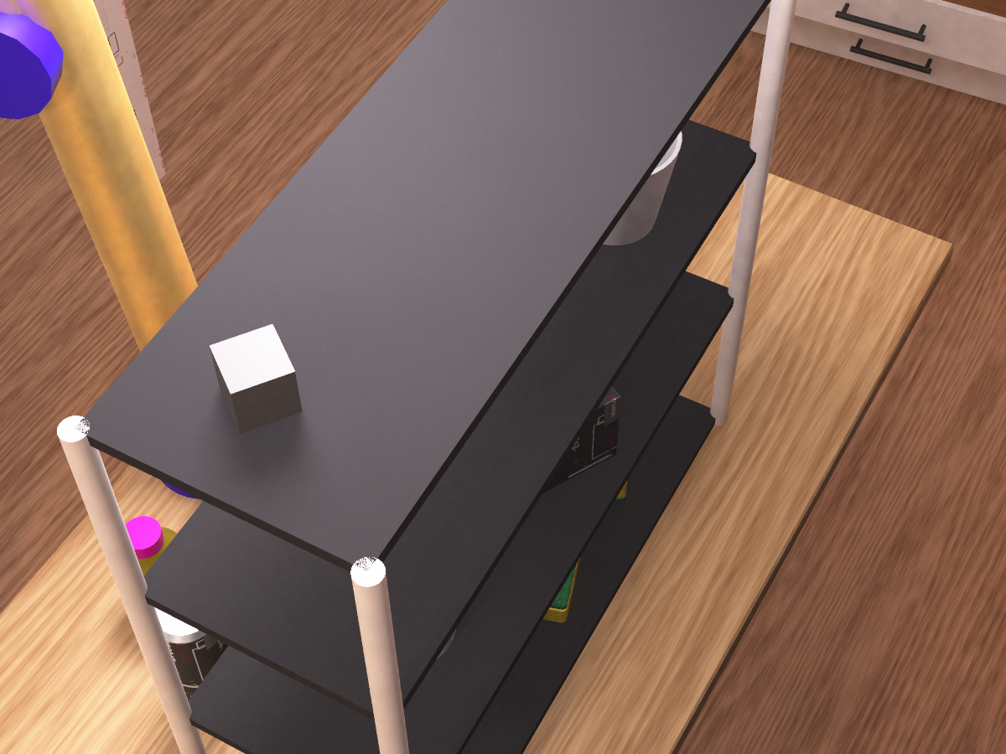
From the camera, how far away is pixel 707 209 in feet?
3.759

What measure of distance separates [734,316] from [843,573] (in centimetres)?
119.1

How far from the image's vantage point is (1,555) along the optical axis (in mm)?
2456

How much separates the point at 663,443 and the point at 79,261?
5.448ft

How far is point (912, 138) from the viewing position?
2974 millimetres

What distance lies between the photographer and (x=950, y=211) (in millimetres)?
2863

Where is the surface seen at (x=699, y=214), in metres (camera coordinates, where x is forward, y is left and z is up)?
(1.143, -0.137, 0.113)

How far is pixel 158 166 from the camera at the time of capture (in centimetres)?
290.5

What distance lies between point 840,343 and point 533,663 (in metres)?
0.433

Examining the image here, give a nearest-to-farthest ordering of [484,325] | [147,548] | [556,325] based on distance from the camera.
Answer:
[484,325], [556,325], [147,548]

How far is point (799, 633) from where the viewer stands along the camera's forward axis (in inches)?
92.93

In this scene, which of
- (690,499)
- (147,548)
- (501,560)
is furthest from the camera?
(690,499)

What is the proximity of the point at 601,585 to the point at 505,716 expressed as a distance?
0.140 m

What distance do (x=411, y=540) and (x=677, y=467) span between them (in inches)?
18.43

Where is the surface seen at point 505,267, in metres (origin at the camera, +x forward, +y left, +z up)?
(0.900, -0.001, 0.060)

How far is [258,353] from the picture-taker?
82.2 centimetres

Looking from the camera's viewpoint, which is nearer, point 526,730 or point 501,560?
point 501,560

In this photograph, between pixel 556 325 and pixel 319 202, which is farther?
pixel 556 325

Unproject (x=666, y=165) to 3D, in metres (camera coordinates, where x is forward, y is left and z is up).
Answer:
(1.066, -0.106, 0.137)

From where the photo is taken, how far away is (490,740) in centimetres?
125.1

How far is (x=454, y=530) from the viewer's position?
987 millimetres

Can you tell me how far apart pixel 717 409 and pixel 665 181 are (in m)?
0.381

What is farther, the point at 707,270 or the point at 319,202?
the point at 707,270
